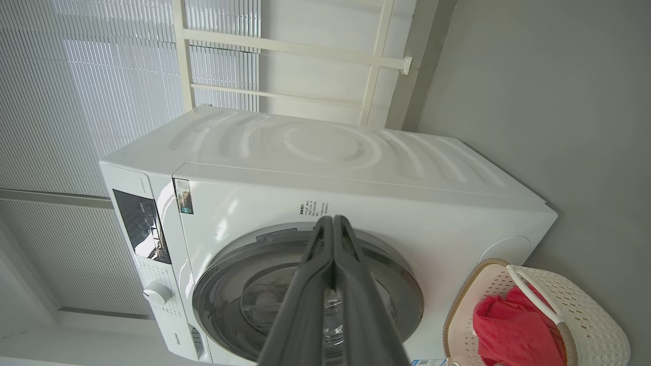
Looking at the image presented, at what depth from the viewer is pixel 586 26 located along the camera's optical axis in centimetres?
44.7

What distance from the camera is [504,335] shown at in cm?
41.2

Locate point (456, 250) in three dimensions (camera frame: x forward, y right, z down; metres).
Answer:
(0.486, 0.262, 0.098)

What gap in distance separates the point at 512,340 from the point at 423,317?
0.214 metres

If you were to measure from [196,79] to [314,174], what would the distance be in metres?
1.222

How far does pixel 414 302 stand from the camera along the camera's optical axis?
501 millimetres

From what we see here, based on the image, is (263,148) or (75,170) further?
(75,170)

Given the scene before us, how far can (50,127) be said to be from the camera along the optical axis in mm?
1427

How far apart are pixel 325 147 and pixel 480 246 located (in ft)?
1.286

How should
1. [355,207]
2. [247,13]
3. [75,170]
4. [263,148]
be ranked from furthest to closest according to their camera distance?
[75,170] → [247,13] → [263,148] → [355,207]

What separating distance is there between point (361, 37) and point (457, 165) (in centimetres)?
95.0

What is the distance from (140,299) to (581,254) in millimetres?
2757

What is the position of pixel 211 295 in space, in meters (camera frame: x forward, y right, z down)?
(0.487, -0.218, 0.184)

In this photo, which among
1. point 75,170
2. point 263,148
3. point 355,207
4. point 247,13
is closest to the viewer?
point 355,207

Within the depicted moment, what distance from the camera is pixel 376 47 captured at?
3.762 feet

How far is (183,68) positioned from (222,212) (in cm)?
108.6

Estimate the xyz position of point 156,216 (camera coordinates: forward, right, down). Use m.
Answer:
(0.437, -0.292, 0.027)

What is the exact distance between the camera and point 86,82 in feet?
4.288

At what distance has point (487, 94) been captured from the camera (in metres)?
0.732

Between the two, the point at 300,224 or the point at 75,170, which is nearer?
the point at 300,224

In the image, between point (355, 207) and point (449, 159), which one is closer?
point (355, 207)

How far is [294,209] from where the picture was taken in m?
0.432

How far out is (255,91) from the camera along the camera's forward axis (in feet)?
4.362
